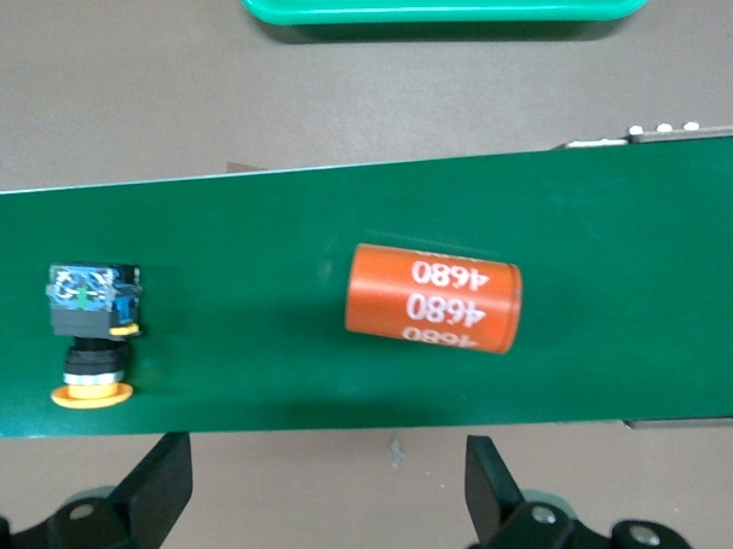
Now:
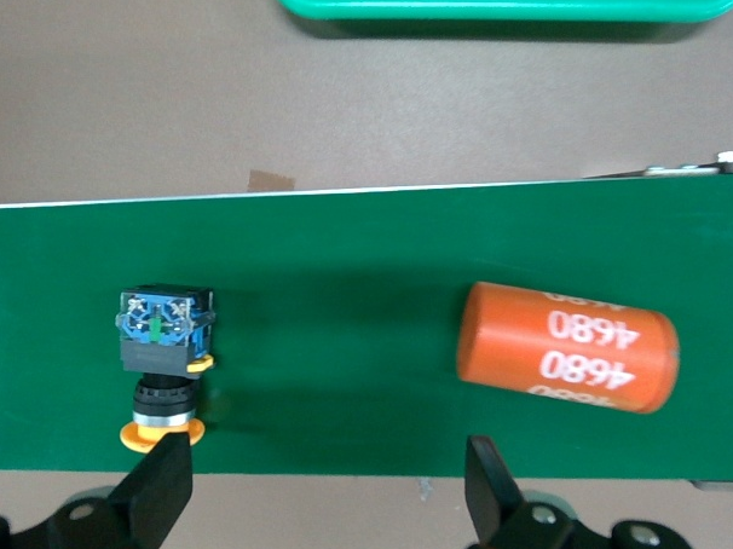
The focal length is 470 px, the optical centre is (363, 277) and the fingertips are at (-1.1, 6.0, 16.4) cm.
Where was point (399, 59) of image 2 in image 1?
[358, 60]
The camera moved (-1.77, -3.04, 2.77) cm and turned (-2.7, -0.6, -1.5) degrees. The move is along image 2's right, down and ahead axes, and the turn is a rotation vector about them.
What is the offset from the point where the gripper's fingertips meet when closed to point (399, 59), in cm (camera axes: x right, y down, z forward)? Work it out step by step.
Same point in image 1: (358, 60)
Lens distortion: small
With the camera's turn undone = (358, 60) rotated by (2.7, 0.6, 1.5) degrees = (369, 33)
Disparity in x = 369 - 399 = -30 px
Pixels from centre = 369 - 363 = 6 px
Depth = (focal length * move right - pixels from centre * move ahead) / disparity = (470 * (-1.77) - 6 * 2.77) / (-30) = (-831.9 - 16.62) / (-30) = -848.52 / (-30) = 28.3 cm
Right of the camera = (x - centre x) * depth / focal length = (399 - 363) * 28.3 / 470 = 2.2 cm
Down from the camera = (y - centre y) * depth / focal length = (59 - 277) * 28.3 / 470 = -13.1 cm
From the fingertips = (right, down, depth) - fingertips = (2.2, -13.1, 28.3) - (-1.1, 6.0, 16.4) = (3.3, -19.1, 11.9) cm
Between the fingers? no
